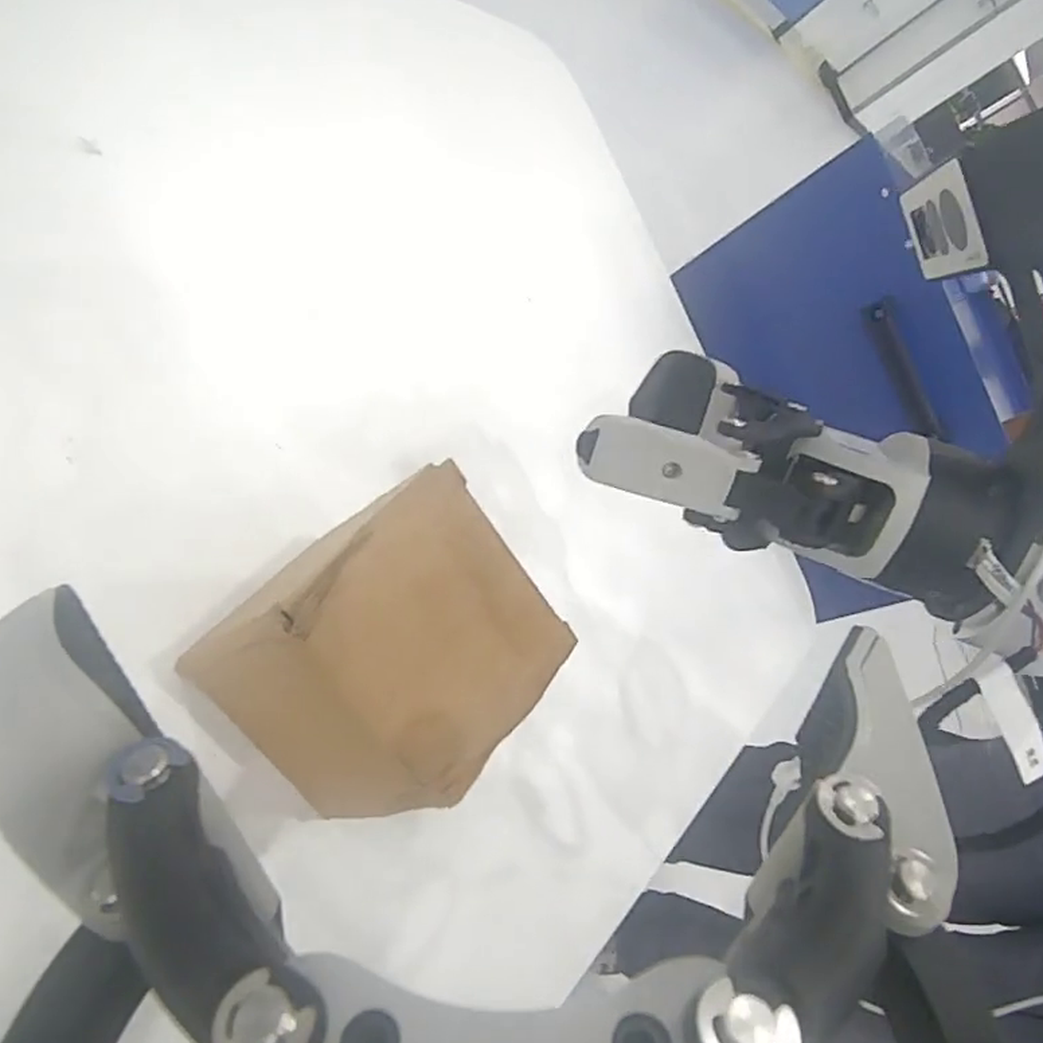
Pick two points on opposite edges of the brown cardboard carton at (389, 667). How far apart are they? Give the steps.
Real size ≈ 10.7 cm
Opposite edges: (276, 764), (516, 561)
Size in pixels = √((516 - 276)² + (764 - 561)²) = 314 px
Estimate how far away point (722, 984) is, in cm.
6.3
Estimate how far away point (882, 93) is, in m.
4.824
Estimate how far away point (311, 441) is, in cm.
28.3
